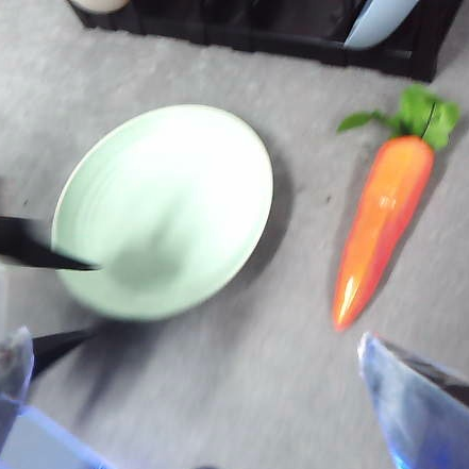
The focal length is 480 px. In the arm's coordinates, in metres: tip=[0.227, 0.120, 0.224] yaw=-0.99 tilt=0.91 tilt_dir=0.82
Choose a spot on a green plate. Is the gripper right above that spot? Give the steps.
Green plate: pixel (166, 202)
Where the gripper would land: (291, 447)
Offset right in the picture ≈ -0.092 m
Offset up in the picture ≈ 0.205 m
Picture right, in the arm's axes = (cos(yaw), sin(yaw)) = (cos(-0.99), sin(-0.99)) = (0.549, -0.836)
Picture up, in the arm's axes = (-sin(yaw), cos(yaw)) = (0.836, 0.549)
Move = offset right × picture right + offset up × picture up = -0.092 × (0.549, -0.836) + 0.205 × (0.836, 0.549) = (0.121, 0.189) m
New position = tip + move = (0.227, 0.120) + (0.121, 0.189) = (0.348, 0.309) m
Length of the move = √(0.121² + 0.189²) = 0.224 m
Lined up (within 0.02 m)? 0.224 ≥ 0.02, so no
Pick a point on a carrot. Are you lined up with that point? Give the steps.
Carrot: pixel (423, 122)
Where the gripper would land: (291, 447)
Offset right in the picture ≈ 0.119 m
Offset up in the picture ≈ 0.212 m
Picture right, in the arm's axes = (cos(yaw), sin(yaw)) = (cos(-0.99), sin(-0.99)) = (0.549, -0.836)
Picture up, in the arm's axes = (-sin(yaw), cos(yaw)) = (0.836, 0.549)
Move = offset right × picture right + offset up × picture up = 0.119 × (0.549, -0.836) + 0.212 × (0.836, 0.549) = (0.243, 0.017) m
New position = tip + move = (0.227, 0.120) + (0.243, 0.017) = (0.470, 0.137) m
Length of the move = √(0.243² + 0.017²) = 0.244 m
Lined up (within 0.02 m)? 0.244 ≥ 0.02, so no
